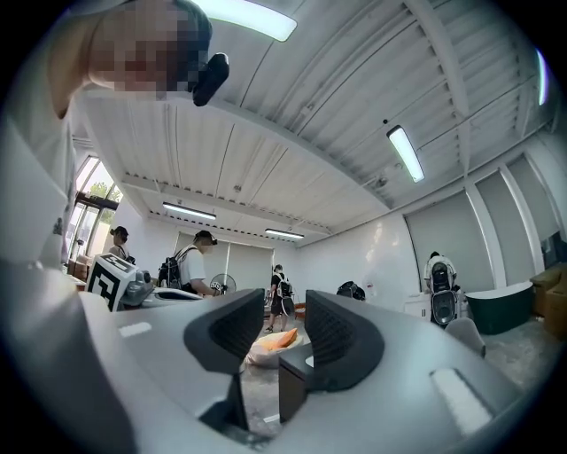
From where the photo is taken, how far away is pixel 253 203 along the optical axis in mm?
2829

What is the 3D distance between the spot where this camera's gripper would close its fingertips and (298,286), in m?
5.303

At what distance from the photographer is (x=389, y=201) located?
2.524m

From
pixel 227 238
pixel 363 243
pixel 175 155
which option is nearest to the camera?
pixel 175 155

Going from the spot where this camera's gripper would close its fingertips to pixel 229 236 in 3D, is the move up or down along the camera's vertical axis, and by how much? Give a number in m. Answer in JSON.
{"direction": "down", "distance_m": 0.338}

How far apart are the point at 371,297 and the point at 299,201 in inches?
109.77

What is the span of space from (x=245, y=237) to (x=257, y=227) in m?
0.839

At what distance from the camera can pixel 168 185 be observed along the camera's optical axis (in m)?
2.126

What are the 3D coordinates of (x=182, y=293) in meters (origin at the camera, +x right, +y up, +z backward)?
(-0.170, -0.114, -0.175)

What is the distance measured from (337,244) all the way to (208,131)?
3.949m

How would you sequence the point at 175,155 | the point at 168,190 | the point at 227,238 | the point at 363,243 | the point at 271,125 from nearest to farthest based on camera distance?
the point at 271,125 → the point at 175,155 → the point at 168,190 → the point at 363,243 → the point at 227,238

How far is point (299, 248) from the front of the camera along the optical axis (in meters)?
5.353

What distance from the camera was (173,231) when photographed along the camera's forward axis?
3606 mm

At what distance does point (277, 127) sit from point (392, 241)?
312.6cm

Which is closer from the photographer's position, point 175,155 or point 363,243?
point 175,155

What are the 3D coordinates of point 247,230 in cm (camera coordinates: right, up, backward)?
(-128.4, -20.1, -452.0)

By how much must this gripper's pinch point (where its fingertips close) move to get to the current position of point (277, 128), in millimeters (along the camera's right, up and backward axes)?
(-68, 1083, -1131)

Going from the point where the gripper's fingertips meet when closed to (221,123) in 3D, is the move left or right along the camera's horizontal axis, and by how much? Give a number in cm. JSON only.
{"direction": "left", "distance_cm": 70.2}

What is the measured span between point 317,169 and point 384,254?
2.438 meters

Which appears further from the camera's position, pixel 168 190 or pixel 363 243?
pixel 363 243

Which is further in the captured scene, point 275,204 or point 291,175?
point 275,204

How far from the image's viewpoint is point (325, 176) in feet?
6.609

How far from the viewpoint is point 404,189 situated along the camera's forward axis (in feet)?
6.890

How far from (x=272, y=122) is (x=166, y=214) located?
163.41 inches

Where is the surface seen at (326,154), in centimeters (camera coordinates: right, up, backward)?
(54.5, 92.3, -159.4)

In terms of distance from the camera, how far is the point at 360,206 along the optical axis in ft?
9.135

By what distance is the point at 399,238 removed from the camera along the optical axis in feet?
7.872
